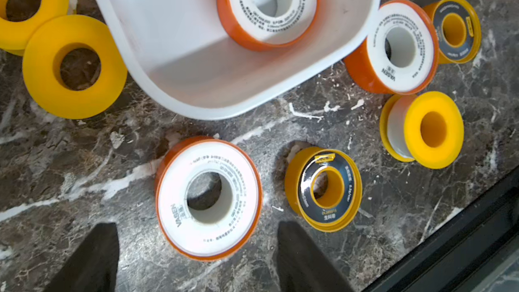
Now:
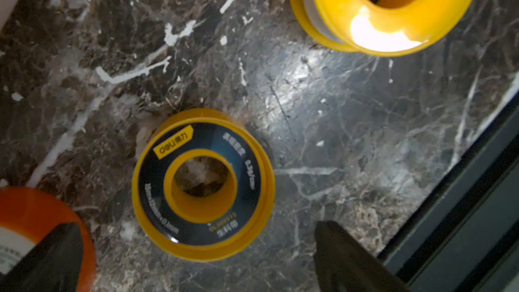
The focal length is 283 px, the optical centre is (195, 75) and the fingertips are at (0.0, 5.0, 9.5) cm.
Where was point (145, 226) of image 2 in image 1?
[292, 196]
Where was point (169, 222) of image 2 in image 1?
[306, 199]
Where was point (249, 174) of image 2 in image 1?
[349, 192]
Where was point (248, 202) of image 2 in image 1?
[343, 207]
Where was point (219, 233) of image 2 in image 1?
[325, 217]
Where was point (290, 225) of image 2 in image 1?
[342, 238]
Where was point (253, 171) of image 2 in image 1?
[351, 192]
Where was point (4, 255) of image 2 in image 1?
[234, 172]
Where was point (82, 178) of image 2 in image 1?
[256, 155]
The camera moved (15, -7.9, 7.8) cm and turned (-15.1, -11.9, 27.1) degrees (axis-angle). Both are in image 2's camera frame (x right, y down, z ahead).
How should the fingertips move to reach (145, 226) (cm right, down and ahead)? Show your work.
Same point in image 1: (292, 196)
Lens distortion: small
Without the rotation = (292, 196) rotated by (15.1, 11.9, -27.1) degrees = (386, 53)
Parallax in x = 386 - 145 = 241 px
Pixels from centre = 386 - 195 = 191 px
Depth = (focal length * move right - pixels from centre * move ahead) / parallax = (283 * 15 - 191 * 7.8) / 241 = (4245 - 1489.8) / 241 = 2755.2 / 241 = 11.4 cm
Right of the camera ≈ -2.0 cm
Down from the camera ≈ 5.7 cm
Offset = (right, down, depth) - fingertips = (-2.0, 5.7, 11.4) - (0.0, 5.0, 9.5) = (-2.0, 0.7, 1.9) cm
Between the fingers? maybe
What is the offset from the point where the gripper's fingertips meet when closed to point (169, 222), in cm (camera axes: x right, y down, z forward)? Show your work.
Same point in image 1: (306, 199)
Lens distortion: small
Without the rotation = (306, 199) rotated by (15.1, 11.9, -27.1) degrees = (403, 49)
Parallax in x = 403 - 169 = 234 px
Pixels from centre = 403 - 195 = 208 px
Depth = (focal length * move right - pixels from centre * move ahead) / parallax = (283 * 15 - 208 * 7.8) / 234 = (4245 - 1622.4) / 234 = 2622.6 / 234 = 11.2 cm
Right of the camera ≈ -1.0 cm
Down from the camera ≈ 5.4 cm
Offset = (right, down, depth) - fingertips = (-1.0, 5.4, 11.2) - (0.0, 5.0, 9.5) = (-1.0, 0.4, 1.7) cm
Between the fingers? maybe
